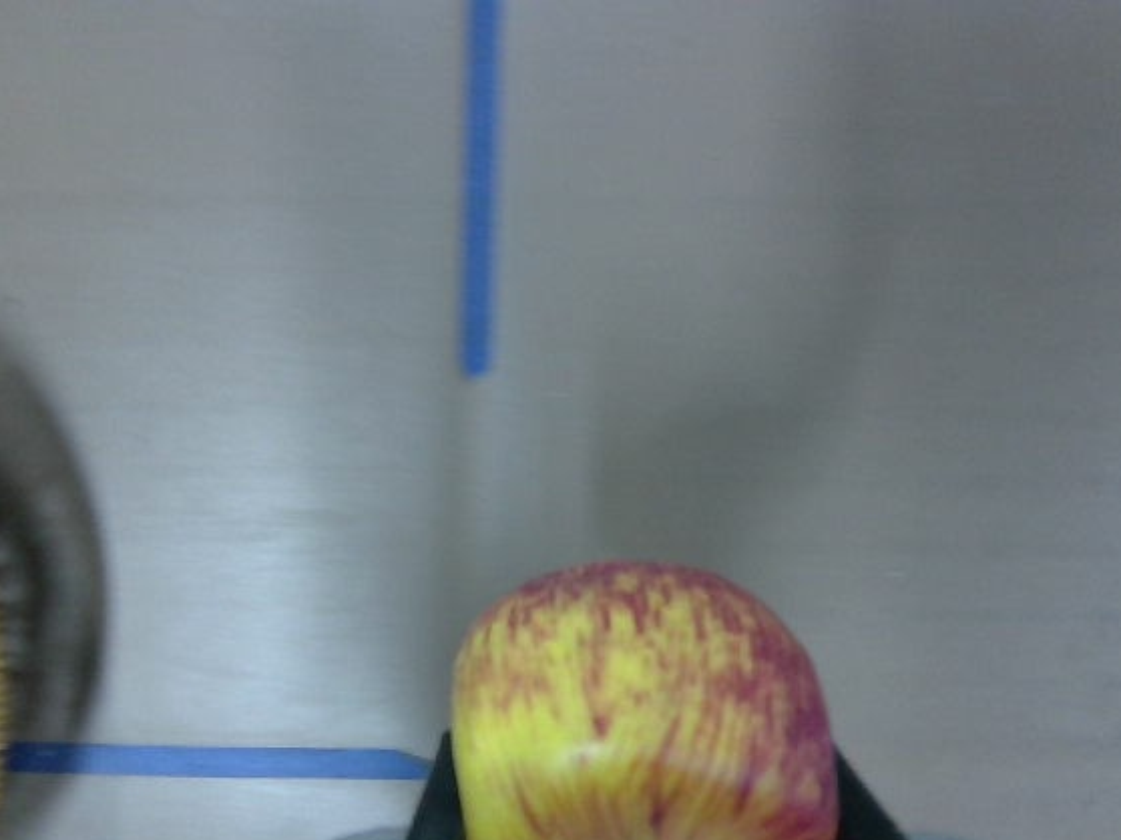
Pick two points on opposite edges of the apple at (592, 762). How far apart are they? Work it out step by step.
Actual size ≈ 5.1 cm
Endpoints: (455, 762), (834, 762)
Size in pixels = 834 − 455 = 379 px
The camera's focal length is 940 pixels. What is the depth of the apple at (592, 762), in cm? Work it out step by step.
Distance = focal length × actual size ÷ size in pixels = 940 × 5.1 ÷ 379 = 12.6 cm
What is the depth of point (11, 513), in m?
0.286
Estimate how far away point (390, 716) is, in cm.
29.7
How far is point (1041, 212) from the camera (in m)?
0.269
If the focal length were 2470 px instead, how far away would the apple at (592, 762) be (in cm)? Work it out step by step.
Distance = focal length × actual size ÷ size in pixels = 2470 × 5.1 ÷ 379 = 33.2 cm
